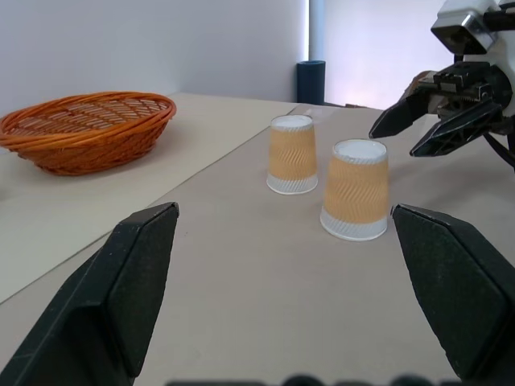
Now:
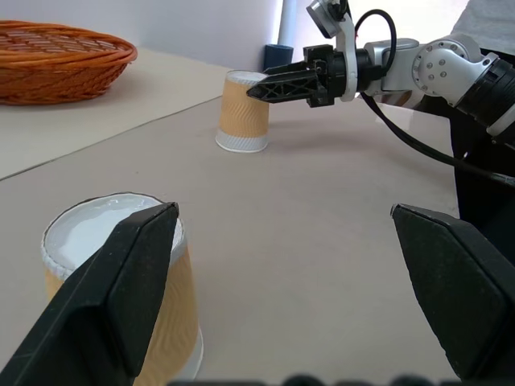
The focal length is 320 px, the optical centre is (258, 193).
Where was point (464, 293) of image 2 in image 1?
on the gripper
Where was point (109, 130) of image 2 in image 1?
[160, 189]
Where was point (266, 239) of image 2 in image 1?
[320, 295]
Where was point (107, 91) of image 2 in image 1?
[154, 146]
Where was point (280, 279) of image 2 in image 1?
[338, 341]
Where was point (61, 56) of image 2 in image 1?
[111, 129]
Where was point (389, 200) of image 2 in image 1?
hidden
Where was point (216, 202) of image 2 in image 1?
[266, 257]
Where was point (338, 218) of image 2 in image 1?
[392, 261]
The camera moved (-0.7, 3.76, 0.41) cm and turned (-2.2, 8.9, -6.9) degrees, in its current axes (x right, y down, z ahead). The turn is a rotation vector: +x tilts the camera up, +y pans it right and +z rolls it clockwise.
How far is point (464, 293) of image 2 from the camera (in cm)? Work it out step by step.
Same point in image 1: it moves with the camera, so can't triangulate
Estimated depth ≈ 6.9 cm
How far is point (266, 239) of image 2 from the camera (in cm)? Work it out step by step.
Same point in image 1: (320, 295)
Lens distortion: small
Corrected for the turn = (320, 295) rotated by (2.2, -8.9, 6.9) degrees = (258, 284)
Parallax in y = 284 − 239 = 45 px
Pixels from centre = 284 − 193 = 91 px
Depth = (focal length × move down − pixels from centre × move ahead) ÷ parallax = (320 × 3.76 − 91 × 0.41) ÷ 45 = (1203.2 − 37.31) ÷ 45 = 1165.89 ÷ 45 = 25.9 cm
